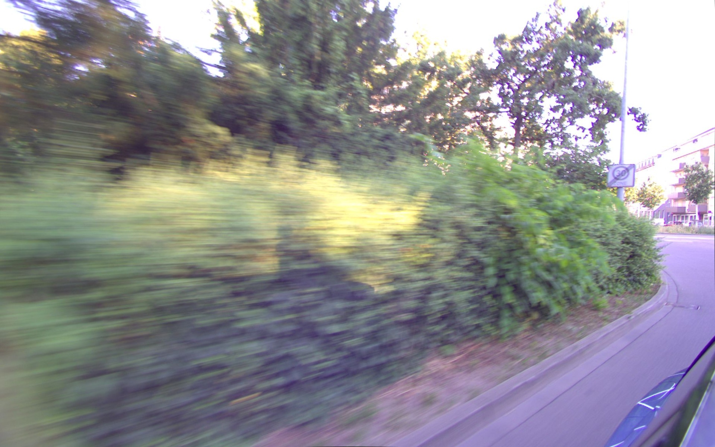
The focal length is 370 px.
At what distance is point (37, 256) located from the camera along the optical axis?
1572mm

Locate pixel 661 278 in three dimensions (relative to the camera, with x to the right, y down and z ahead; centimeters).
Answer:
(727, 135, 871)

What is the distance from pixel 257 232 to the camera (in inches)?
90.3

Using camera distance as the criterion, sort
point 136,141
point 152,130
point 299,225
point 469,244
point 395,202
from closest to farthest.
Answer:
1. point 299,225
2. point 395,202
3. point 469,244
4. point 152,130
5. point 136,141

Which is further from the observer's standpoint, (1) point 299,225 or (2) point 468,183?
(2) point 468,183

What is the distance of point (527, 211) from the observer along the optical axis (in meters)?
4.71

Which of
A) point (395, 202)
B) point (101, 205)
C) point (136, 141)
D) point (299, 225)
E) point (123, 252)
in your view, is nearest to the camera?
point (123, 252)

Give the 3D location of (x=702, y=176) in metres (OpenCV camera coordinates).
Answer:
(30.78, -3.62, 32.54)

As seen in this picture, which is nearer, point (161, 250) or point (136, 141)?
point (161, 250)

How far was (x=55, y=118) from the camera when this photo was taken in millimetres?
4188

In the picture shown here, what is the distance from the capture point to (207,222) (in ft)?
6.84

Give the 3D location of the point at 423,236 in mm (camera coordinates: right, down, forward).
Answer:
(660, 158, 3438)

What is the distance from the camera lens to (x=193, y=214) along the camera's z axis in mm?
2110

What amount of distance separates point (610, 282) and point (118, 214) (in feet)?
26.7

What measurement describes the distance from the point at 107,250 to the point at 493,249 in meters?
3.70

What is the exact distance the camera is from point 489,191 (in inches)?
161

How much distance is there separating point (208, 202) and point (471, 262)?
9.77 feet

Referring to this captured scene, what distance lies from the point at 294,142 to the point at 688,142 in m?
101

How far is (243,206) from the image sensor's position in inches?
103

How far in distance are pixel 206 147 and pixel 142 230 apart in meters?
3.78

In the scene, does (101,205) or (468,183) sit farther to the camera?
(468,183)

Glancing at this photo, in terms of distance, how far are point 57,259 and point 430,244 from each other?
2688mm

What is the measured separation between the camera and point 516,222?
161 inches
